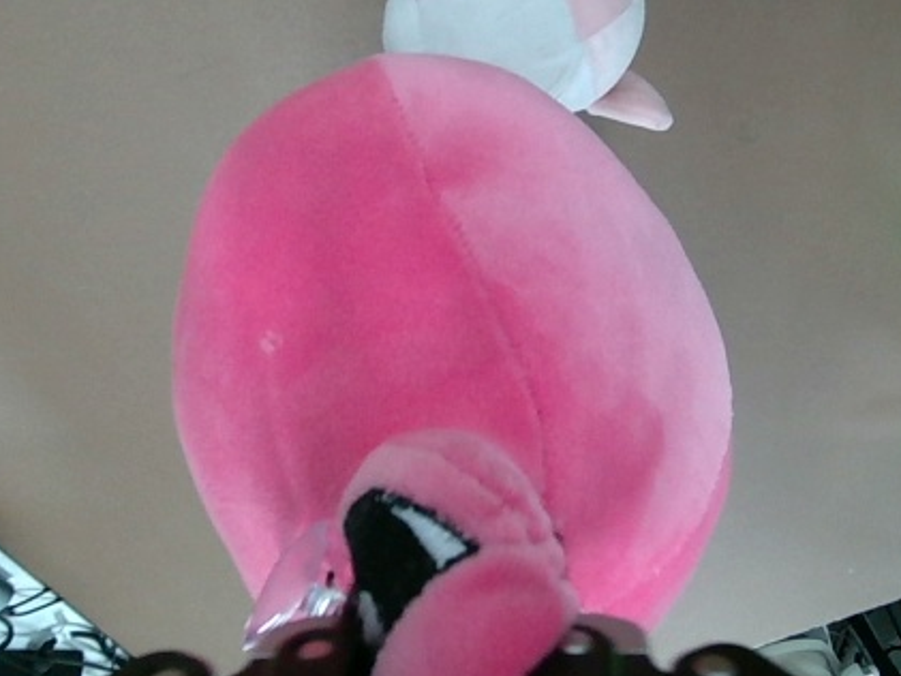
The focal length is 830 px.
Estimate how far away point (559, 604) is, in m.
0.119
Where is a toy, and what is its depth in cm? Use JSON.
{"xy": [450, 345], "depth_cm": 15.2}
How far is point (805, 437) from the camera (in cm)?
90.7
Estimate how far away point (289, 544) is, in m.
0.148
